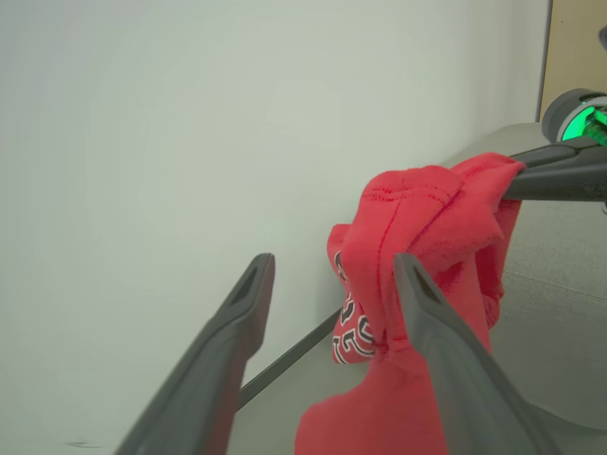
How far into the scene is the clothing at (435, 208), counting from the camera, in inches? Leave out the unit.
5.2
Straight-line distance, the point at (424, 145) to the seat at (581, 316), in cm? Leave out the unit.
66.2
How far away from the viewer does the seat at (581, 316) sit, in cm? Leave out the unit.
36.4
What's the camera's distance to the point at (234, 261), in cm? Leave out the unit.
60.9
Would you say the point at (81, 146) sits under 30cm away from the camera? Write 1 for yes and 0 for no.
0
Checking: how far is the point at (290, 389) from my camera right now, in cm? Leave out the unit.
72.5
